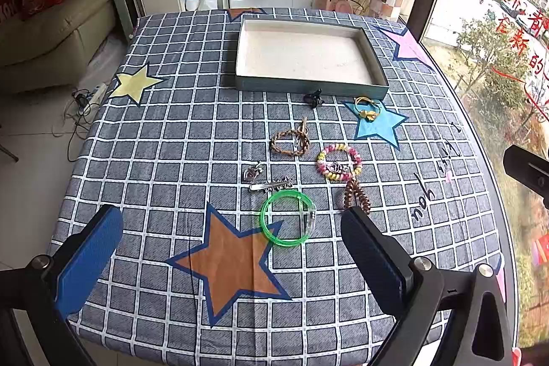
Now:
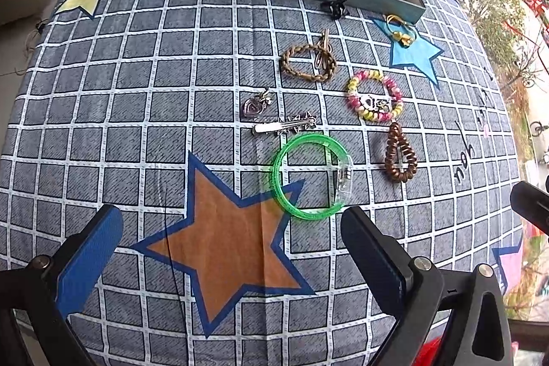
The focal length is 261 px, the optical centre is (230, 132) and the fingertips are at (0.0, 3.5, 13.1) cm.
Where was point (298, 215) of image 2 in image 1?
[278, 243]
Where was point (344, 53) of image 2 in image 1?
[317, 133]
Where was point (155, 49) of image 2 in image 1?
[186, 134]
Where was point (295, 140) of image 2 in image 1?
[277, 195]
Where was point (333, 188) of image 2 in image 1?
[304, 226]
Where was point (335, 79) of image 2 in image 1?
[309, 153]
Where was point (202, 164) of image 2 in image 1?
[215, 210]
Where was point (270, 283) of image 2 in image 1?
[258, 289]
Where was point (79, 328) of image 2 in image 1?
[115, 321]
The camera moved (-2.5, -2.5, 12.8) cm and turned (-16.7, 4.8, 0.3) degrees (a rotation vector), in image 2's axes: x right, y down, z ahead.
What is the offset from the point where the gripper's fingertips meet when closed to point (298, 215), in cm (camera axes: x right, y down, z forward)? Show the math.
Same point in image 1: (278, 243)
Lens distortion: too large to triangulate
Depth by eye ≈ 20.7 cm
Right of the camera ≈ 5.8 cm
Down from the camera ≈ 7.0 cm
From the fingertips = (right, down, depth) - fingertips = (5.8, 7.0, 20.7) - (0.0, 3.5, 13.1) = (5.8, 3.5, 7.6) cm
Between the fingers? no
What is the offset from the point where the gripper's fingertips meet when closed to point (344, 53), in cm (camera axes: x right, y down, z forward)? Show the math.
Same point in image 1: (317, 133)
Lens distortion: too large to triangulate
Depth by eye ≈ 27.3 cm
Right of the camera ≈ 13.2 cm
Down from the camera ≈ -9.1 cm
From the fingertips = (right, down, depth) - fingertips = (13.2, -9.1, 27.3) - (0.0, 3.5, 13.1) = (13.2, -12.6, 14.2) cm
Between the fingers? no
